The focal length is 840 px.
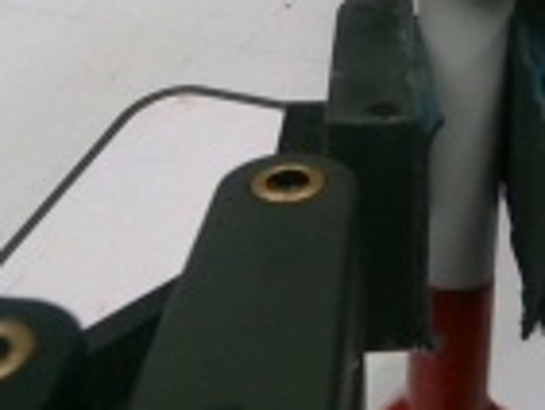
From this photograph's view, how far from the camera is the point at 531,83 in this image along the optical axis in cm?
8.3

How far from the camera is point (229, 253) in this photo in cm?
6.6

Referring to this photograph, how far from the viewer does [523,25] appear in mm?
91

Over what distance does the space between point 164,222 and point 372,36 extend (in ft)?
0.494

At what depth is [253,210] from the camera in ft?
0.233

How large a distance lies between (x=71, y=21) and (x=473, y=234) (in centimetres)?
25.5

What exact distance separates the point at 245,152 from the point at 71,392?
0.190 m

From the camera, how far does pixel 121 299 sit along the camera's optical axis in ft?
0.728

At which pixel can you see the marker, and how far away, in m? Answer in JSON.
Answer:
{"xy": [465, 114], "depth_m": 0.096}

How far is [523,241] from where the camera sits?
3.52 inches

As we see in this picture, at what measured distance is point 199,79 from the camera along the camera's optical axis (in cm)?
28.5

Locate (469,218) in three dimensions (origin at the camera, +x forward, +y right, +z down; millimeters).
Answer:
(99, 24, 2)

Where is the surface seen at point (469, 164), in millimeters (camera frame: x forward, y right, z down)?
(97, 23, -5)

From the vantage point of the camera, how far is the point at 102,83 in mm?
293

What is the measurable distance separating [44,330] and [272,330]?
1.7cm
